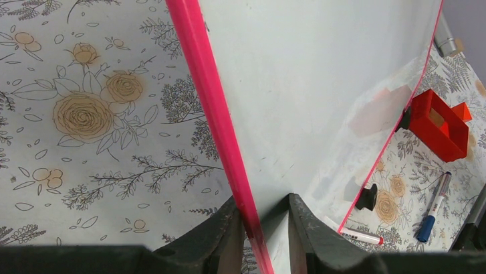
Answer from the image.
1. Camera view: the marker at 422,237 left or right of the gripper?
Right for the marker at 422,237.
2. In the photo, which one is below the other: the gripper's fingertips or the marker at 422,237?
The marker at 422,237 appears below the gripper's fingertips in the photo.
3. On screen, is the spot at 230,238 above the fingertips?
No.
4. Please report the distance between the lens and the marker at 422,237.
I'd say 35.8 cm.
